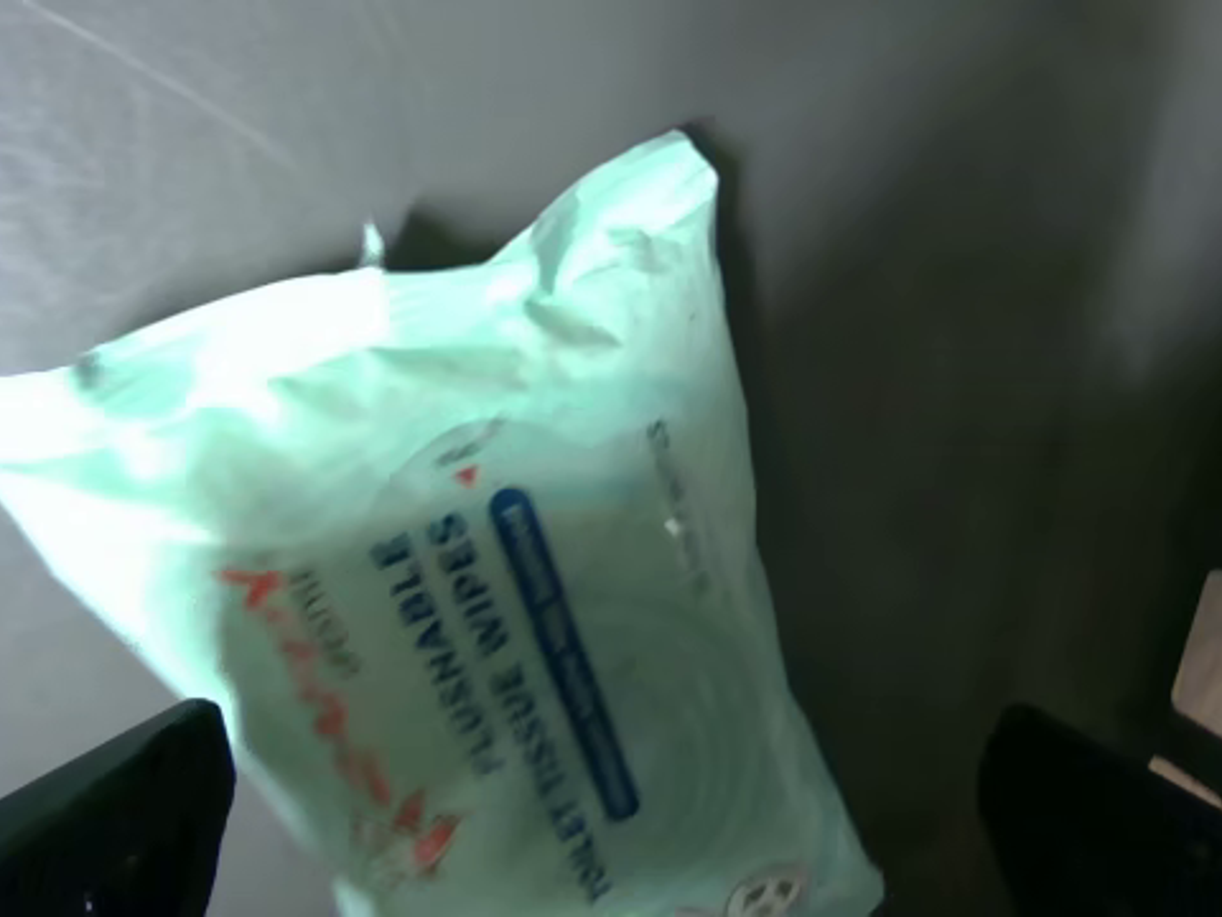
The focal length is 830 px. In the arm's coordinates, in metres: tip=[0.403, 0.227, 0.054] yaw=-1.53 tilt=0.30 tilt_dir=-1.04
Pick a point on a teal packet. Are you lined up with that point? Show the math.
Teal packet: at (380, 485)
Where the gripper would land: (577, 717)
Error right in the image ≈ -0.021 m
Error up in the image ≈ 0.031 m
Image right, in the arm's axes = (cos(yaw), sin(yaw)) = (cos(-1.53), sin(-1.53)) = (0.041, -0.999)
Image up, in the arm's axes = (-sin(yaw), cos(yaw)) = (0.999, 0.041)
Move = error right · image right + error up · image up = -0.021 · (0.041, -0.999) + 0.031 · (0.999, 0.041) = (0.030, 0.022) m
Goal = tip + move = (0.403, 0.227) + (0.030, 0.022) = (0.433, 0.249) m
Distance to move = √(0.030² + 0.022²) = 0.037 m
Lined up (within 0.02 m)? 0.037 ≥ 0.02, so no
